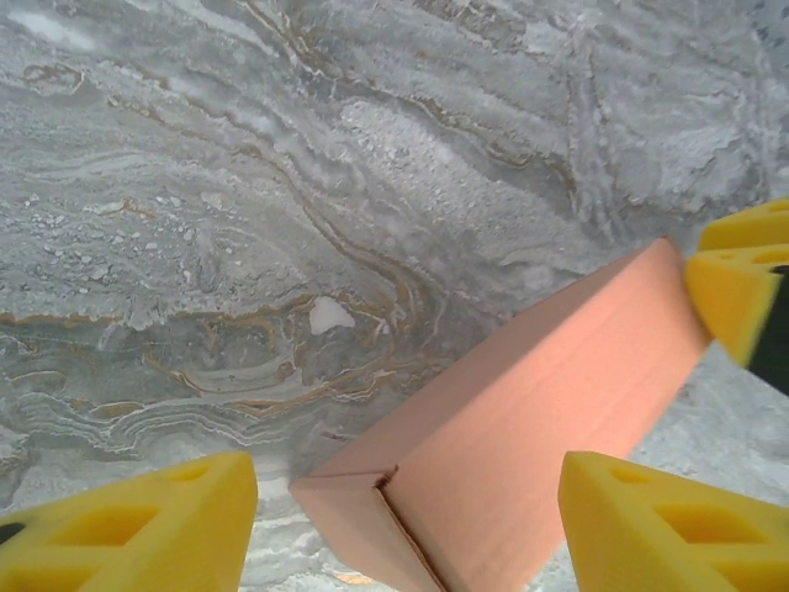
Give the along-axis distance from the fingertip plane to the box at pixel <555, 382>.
Approximately 1.9 inches.

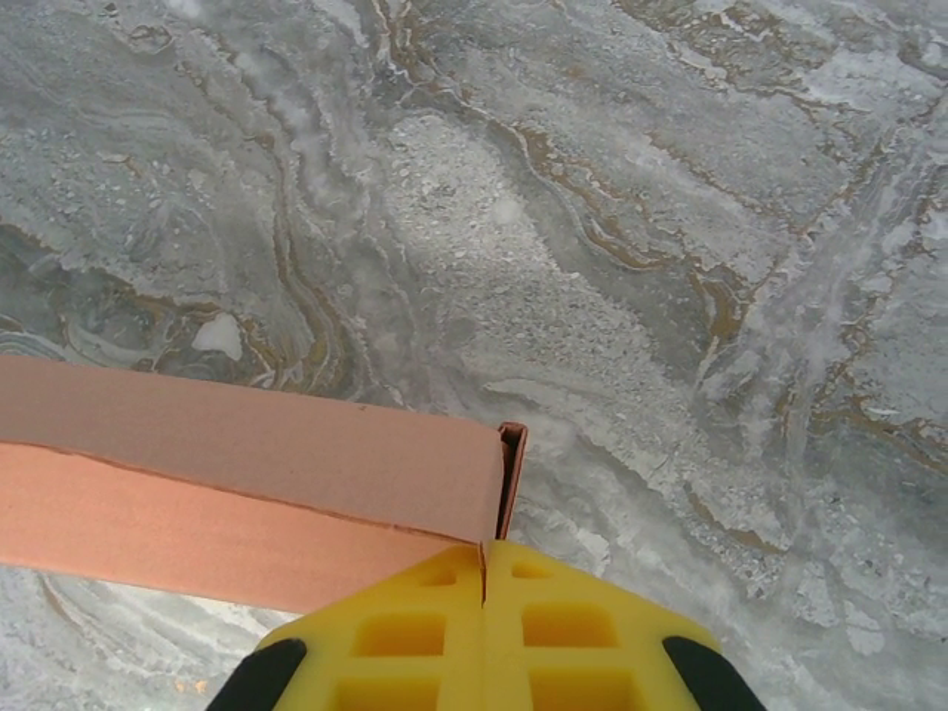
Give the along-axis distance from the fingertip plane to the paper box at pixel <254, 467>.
Approximately 0.7 inches.

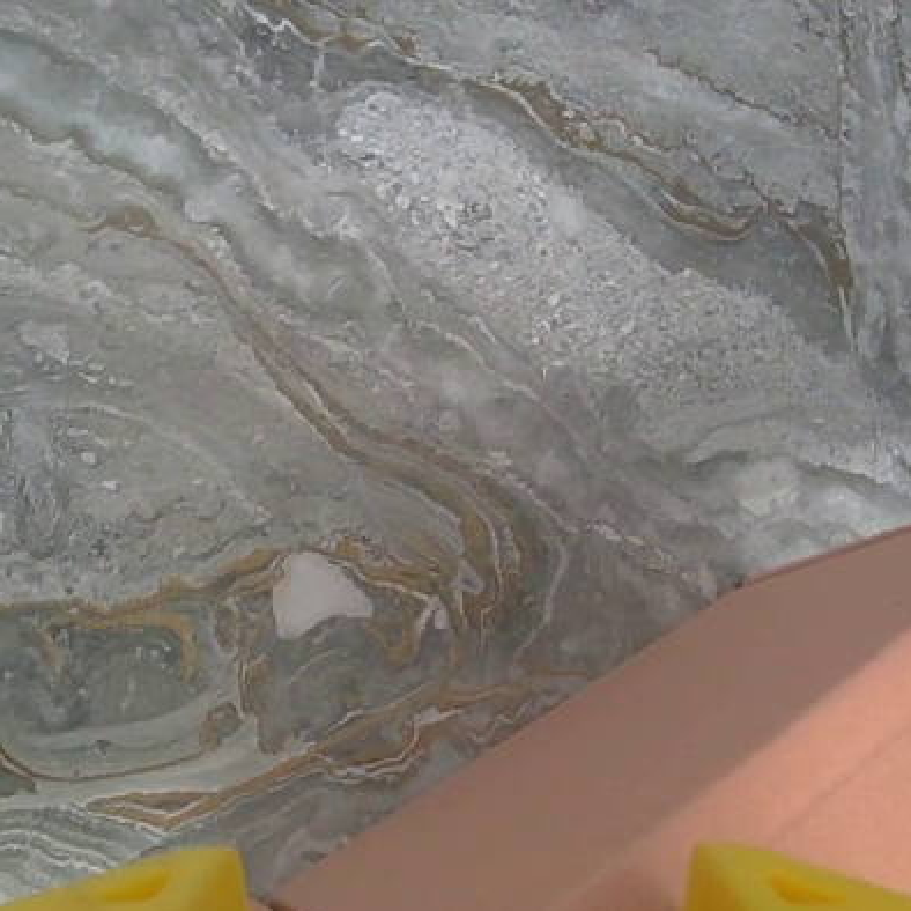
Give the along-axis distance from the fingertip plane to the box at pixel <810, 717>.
Approximately 1.0 inches.

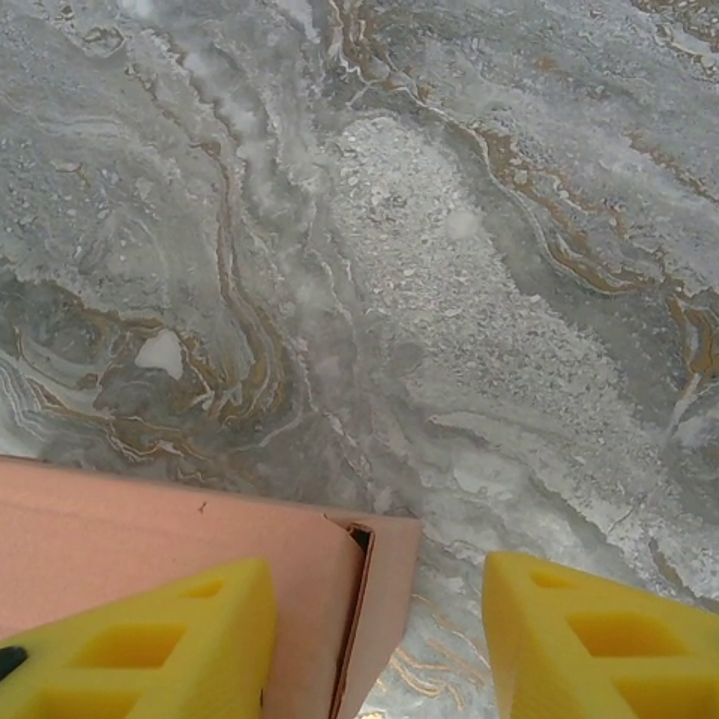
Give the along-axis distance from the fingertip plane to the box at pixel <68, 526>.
Approximately 0.8 inches.

